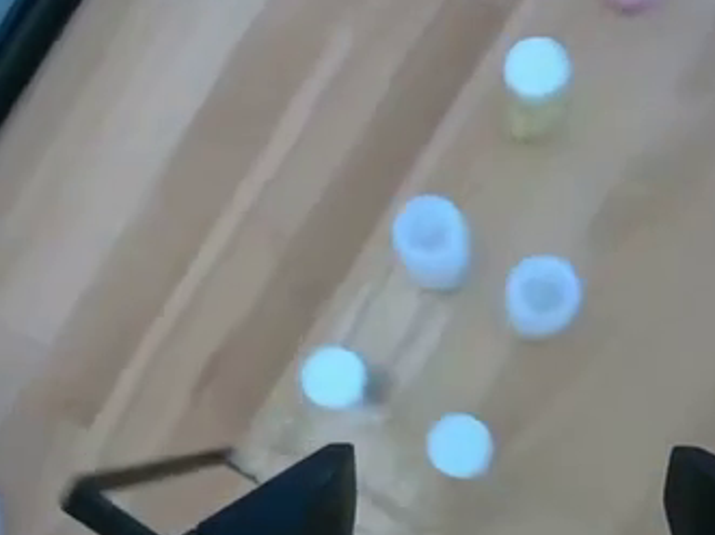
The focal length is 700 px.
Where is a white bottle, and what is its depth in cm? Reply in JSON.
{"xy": [428, 223], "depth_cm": 30.2}
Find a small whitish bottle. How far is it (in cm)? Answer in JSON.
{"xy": [538, 61], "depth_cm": 30.2}
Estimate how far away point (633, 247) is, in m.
0.358
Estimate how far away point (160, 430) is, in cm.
40.9
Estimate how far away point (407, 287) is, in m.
0.362
